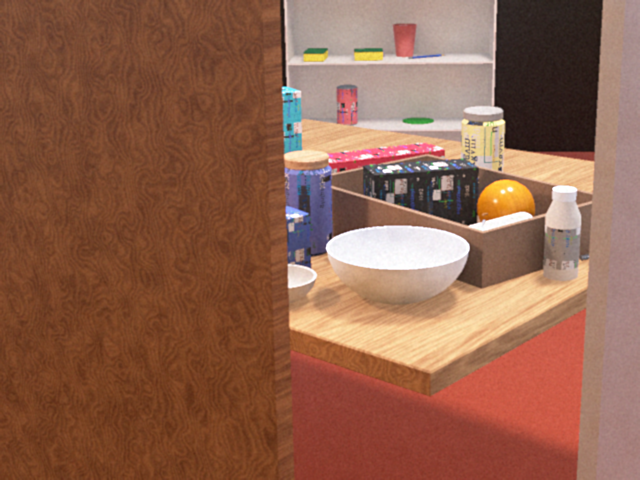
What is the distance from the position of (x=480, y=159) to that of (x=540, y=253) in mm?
337

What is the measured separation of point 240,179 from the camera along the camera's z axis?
2.998 feet

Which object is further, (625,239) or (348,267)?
(348,267)

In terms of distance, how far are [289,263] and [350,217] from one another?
0.172 meters

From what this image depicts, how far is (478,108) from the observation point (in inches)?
69.76

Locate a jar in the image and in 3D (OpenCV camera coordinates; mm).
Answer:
(311, 193), at (-12, -64, 1501)

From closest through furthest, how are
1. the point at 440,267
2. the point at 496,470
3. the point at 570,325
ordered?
the point at 440,267 → the point at 496,470 → the point at 570,325

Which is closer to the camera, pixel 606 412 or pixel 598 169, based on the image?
pixel 598 169

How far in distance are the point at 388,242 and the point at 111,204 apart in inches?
19.59

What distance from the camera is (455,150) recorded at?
2.178 meters

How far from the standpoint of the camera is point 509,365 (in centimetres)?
265.9

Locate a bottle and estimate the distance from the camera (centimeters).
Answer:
[562, 236], 139.8 centimeters

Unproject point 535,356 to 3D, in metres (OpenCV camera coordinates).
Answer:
(0.539, 0.291, 2.708)

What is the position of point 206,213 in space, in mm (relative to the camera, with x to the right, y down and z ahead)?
(-100, -23, 954)

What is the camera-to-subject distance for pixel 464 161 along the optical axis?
5.407ft

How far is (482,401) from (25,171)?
1.563 metres

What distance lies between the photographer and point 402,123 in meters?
3.452

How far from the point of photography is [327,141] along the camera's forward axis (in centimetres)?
228.7

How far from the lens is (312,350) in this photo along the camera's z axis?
1262 millimetres
